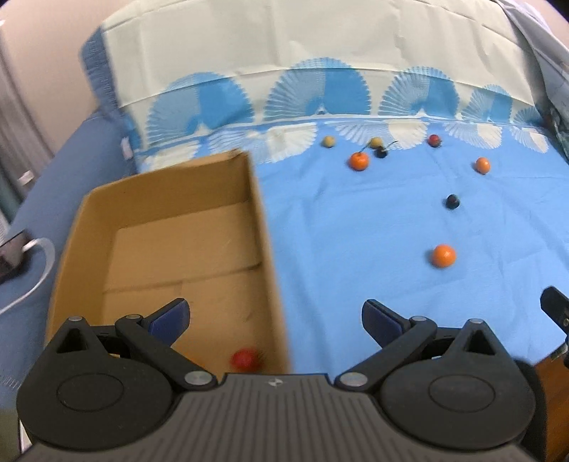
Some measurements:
is the cardboard box at column 160, row 184 more distant from the lens than the red fruit at column 243, row 359
=> Yes.
Which is further off, the spot at pixel column 205, row 63 or the spot at pixel column 145, row 264?
=> The spot at pixel column 205, row 63.
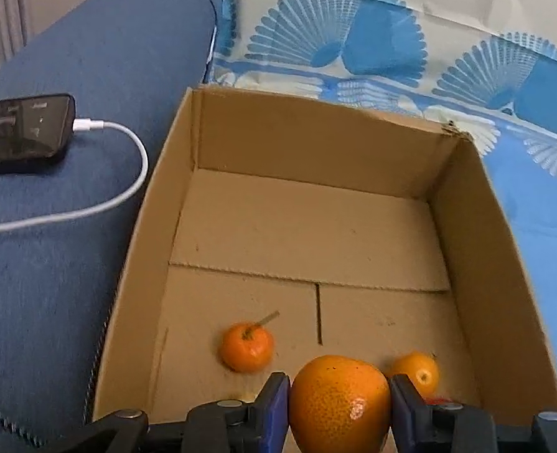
is the spot at pixel column 462, row 106 more distant from the lens than the cardboard box at column 491, row 230
=> Yes.
Which is further off, the spot at pixel column 239, row 10 or the blue cushion at column 12, row 255?
=> The spot at pixel column 239, row 10.
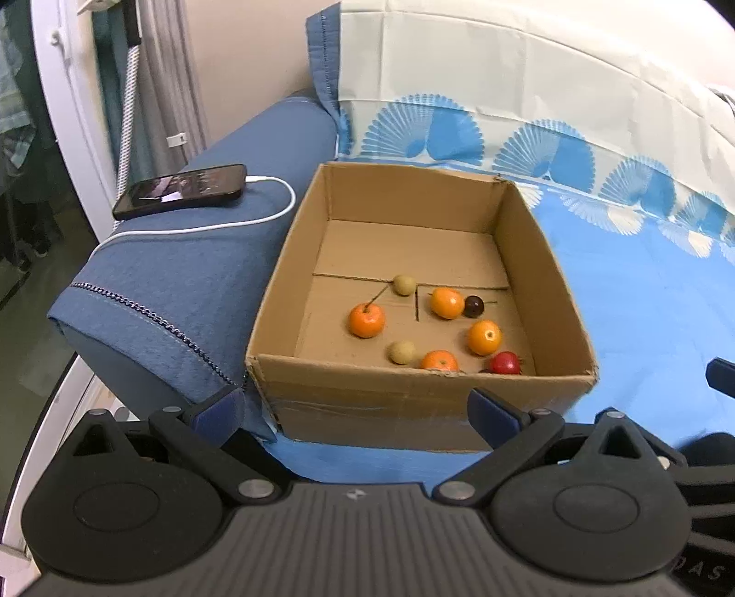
is the phone at column 182, row 189 more distant from the lens than the open cardboard box at column 414, row 395
=> Yes.
Which is further off, the red fruit at column 506, row 364 or the dark cherry at column 473, row 306?
=> The dark cherry.
